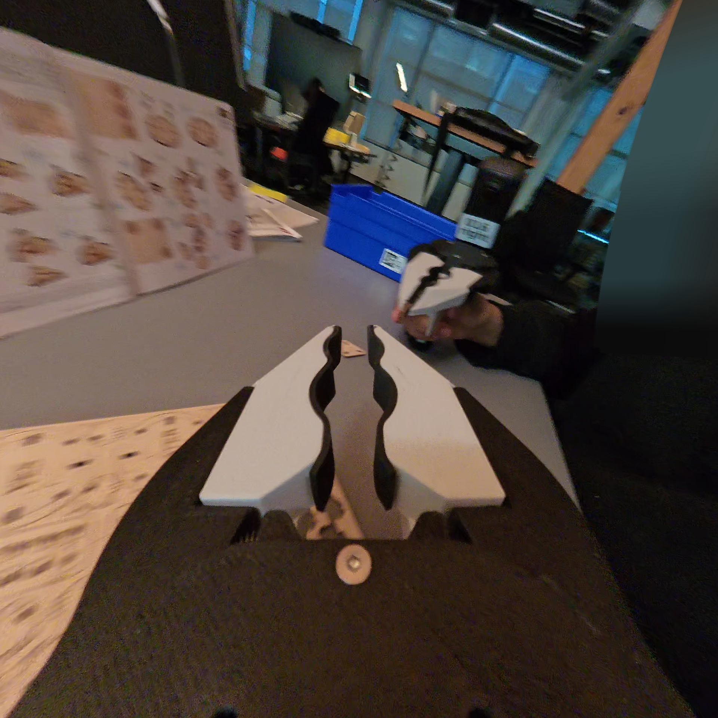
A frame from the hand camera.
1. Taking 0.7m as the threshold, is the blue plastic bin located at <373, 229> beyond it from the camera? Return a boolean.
False
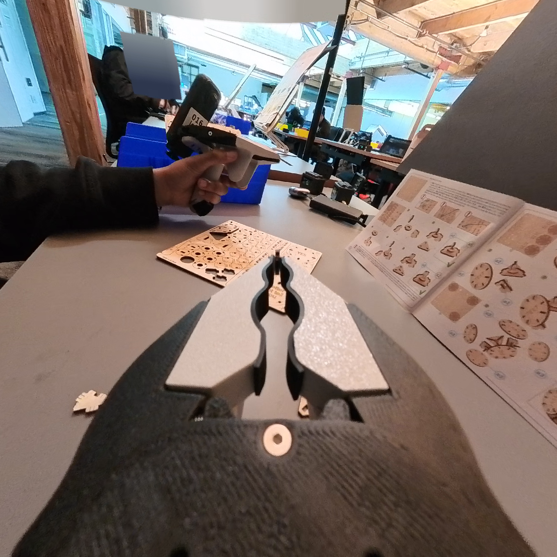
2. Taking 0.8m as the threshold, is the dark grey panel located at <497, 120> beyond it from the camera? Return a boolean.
False
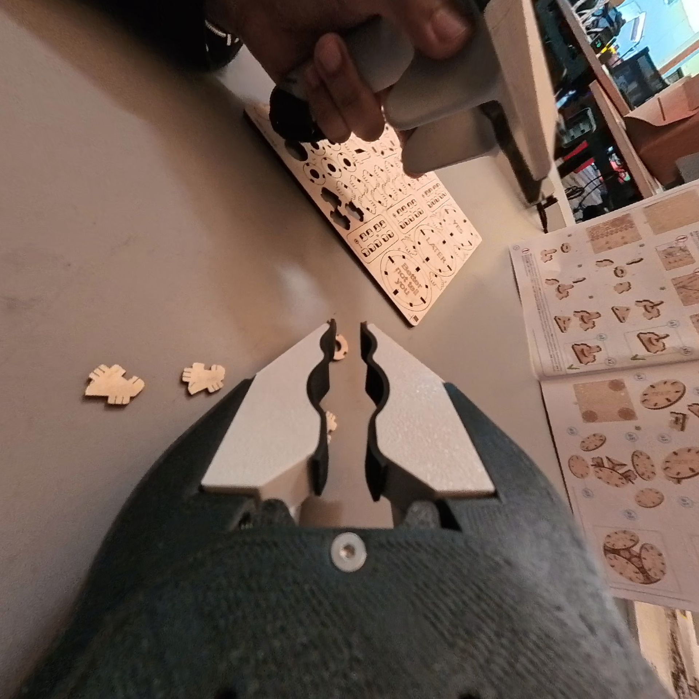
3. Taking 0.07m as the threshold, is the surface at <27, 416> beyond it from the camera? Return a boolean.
True
